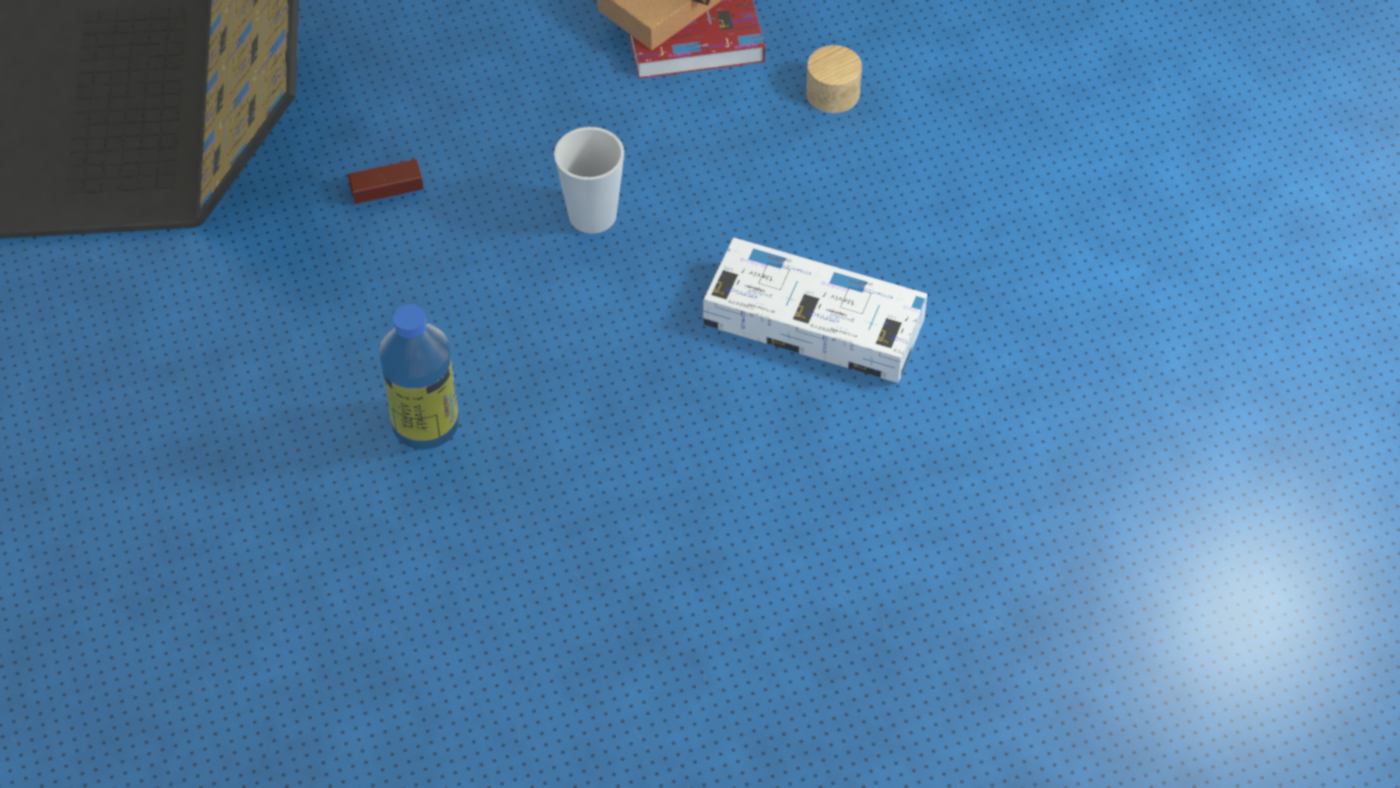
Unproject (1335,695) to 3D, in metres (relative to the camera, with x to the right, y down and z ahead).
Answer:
(0.575, 0.273, 2.268)

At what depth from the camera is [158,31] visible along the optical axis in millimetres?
2737

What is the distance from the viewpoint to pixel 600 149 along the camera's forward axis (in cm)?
255.8

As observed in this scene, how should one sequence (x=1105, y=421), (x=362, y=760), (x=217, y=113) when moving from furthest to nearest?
(x=217, y=113), (x=1105, y=421), (x=362, y=760)

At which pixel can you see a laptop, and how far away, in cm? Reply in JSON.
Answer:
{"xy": [135, 108], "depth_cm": 267.0}

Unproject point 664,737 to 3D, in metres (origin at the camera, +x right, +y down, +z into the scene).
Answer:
(-0.032, 0.308, 2.243)

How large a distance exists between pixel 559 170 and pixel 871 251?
331 mm

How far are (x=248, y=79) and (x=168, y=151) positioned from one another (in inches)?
5.51

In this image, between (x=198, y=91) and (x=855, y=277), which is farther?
(x=198, y=91)

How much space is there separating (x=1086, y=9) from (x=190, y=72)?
98.3 cm

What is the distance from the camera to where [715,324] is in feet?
8.225

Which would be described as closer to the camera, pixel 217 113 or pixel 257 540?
pixel 257 540

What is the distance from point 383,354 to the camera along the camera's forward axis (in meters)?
2.341

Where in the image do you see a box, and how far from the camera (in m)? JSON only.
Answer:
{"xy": [815, 309], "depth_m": 2.473}

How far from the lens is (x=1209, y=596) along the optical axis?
2.329 meters

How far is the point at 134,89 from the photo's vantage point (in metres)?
2.686

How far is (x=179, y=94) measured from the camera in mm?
2683

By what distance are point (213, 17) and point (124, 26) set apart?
100mm

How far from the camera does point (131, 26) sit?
2.740 meters
